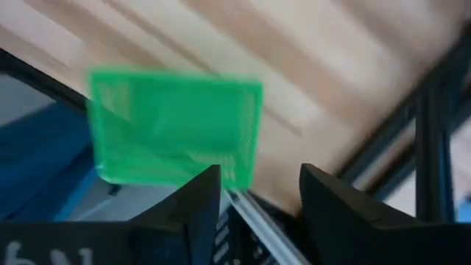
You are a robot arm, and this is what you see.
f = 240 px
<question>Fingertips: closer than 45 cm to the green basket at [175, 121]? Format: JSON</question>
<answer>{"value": true}</answer>
